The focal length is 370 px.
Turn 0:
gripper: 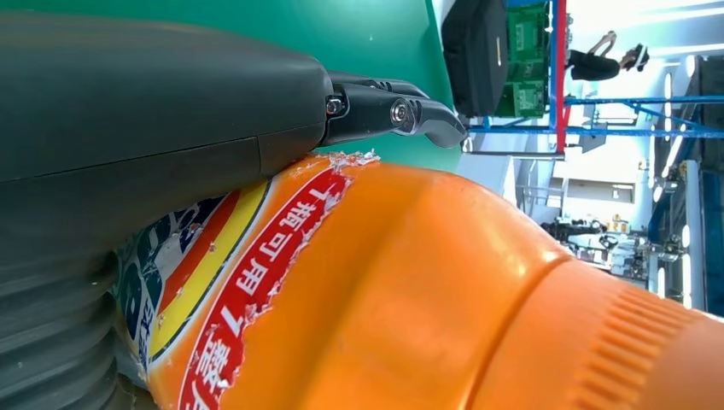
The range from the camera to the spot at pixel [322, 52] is 51 centimeters.
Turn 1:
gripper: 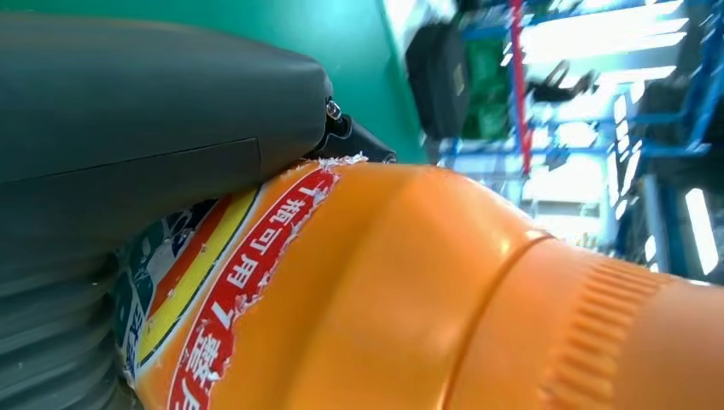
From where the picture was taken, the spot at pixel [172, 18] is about 35 centimeters away.
